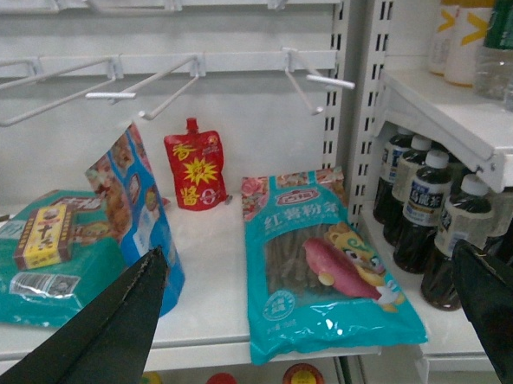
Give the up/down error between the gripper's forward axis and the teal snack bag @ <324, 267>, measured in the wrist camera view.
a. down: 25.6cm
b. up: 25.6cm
a. down: 25.6cm
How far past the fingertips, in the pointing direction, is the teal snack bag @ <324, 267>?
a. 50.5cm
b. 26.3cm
b. 26.3cm
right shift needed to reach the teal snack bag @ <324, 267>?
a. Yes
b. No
a. Yes
